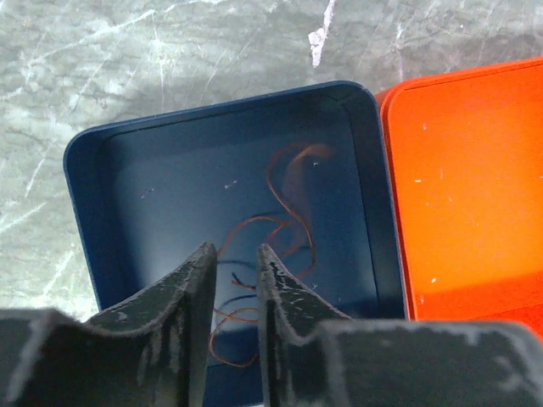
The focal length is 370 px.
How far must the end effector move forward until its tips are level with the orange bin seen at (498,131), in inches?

Along the tool axis, the orange bin seen at (498,131) sits beyond the tool tip by 5.3 inches.

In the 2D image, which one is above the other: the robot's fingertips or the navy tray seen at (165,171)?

The navy tray seen at (165,171) appears above the robot's fingertips in the 2D image.

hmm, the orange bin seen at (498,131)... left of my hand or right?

To grasp the orange bin seen at (498,131), the jaws have to slide right.

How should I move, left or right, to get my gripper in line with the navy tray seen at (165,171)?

To reach the navy tray seen at (165,171), the hand has to go left.

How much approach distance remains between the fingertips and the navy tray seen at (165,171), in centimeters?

The gripper's remaining advance to be level with the navy tray seen at (165,171) is 10.4 centimeters.

